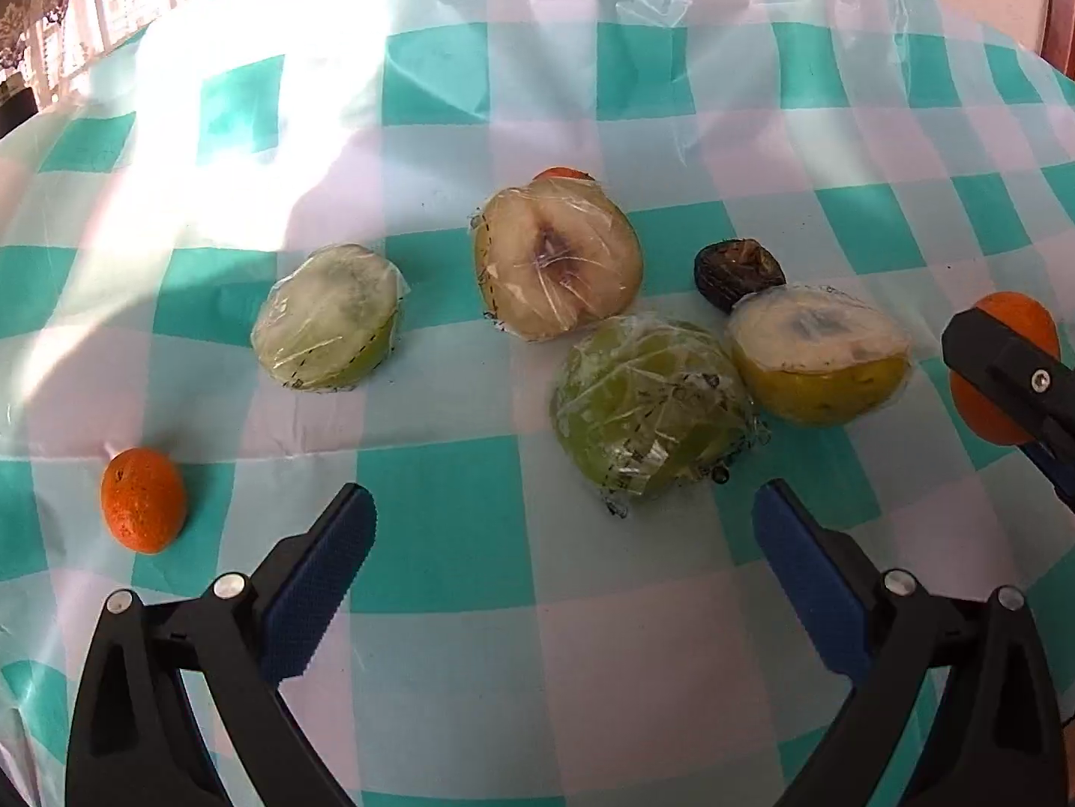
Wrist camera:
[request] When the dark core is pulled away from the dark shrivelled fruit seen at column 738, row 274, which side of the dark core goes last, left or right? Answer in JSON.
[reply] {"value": "right"}
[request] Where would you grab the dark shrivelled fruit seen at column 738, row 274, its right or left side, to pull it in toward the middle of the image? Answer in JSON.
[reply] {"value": "left"}
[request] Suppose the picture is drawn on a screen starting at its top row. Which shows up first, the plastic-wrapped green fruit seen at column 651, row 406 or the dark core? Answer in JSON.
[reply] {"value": "the dark core"}
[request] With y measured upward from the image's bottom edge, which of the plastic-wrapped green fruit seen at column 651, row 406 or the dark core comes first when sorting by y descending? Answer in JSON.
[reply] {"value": "the dark core"}
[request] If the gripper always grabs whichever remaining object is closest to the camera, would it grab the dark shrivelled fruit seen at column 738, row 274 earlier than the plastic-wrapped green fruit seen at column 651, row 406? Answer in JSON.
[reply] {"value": "no"}
